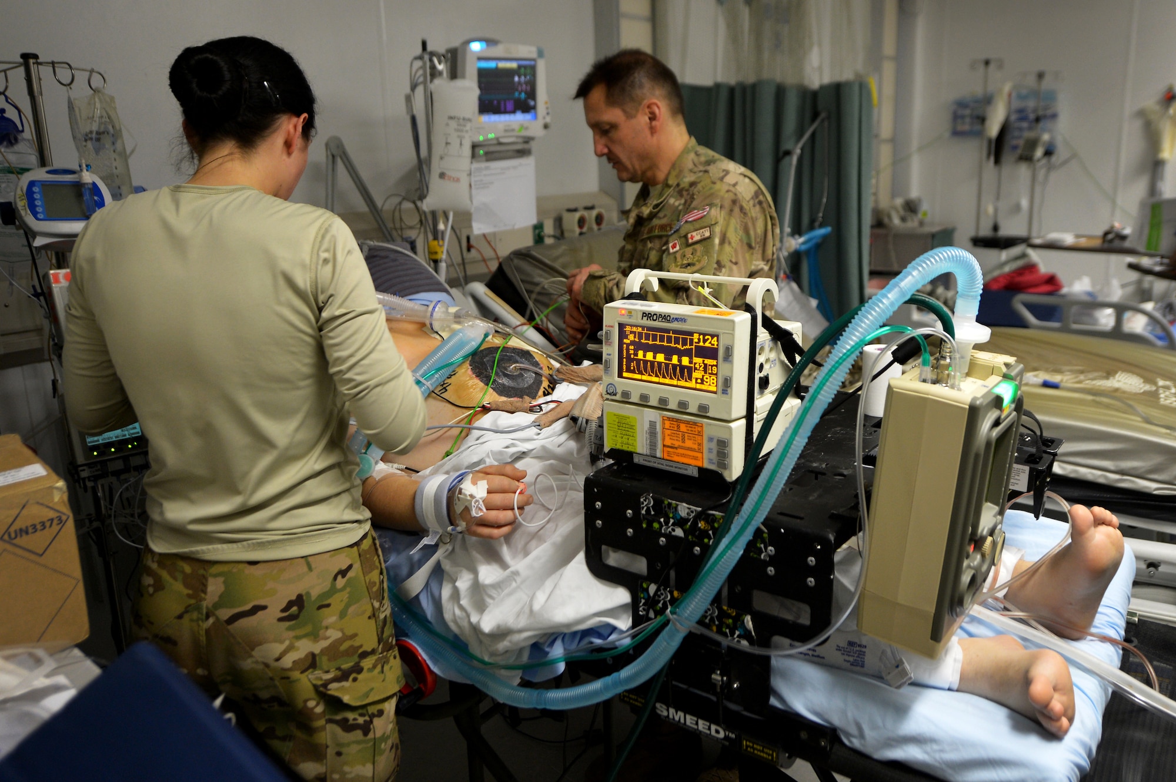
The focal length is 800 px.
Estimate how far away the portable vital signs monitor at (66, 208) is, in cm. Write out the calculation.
Opposite edges: (12, 200), (112, 200)
Real size ≈ 21.9 cm
Size in pixels = 112 - 12 = 100 px
Distance = focal length × real size / size in pixels = 800 × 21.9 / 100 = 175.2 cm
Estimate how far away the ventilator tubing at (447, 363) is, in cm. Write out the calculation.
Opposite edges: (418, 388), (485, 324)
Real size ≈ 21.0 cm
Size in pixels = √((485 - 418)² + (388 - 324)²) = 93 px
Distance = focal length × real size / size in pixels = 800 × 21.0 / 93 = 180.6 cm
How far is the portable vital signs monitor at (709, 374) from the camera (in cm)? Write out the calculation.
Opposite edges: (694, 274), (694, 475)
Real size ≈ 29.9 cm
Size in pixels = 475 - 274 = 201 px
Distance = focal length × real size / size in pixels = 800 × 29.9 / 201 = 119.0 cm
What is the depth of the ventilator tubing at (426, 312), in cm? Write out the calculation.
Opposite edges: (384, 310), (490, 325)
Real size ≈ 29.2 cm
Size in pixels = √((490 - 384)² + (325 - 310)²) = 107 px
Distance = focal length × real size / size in pixels = 800 × 29.2 / 107 = 218.3 cm
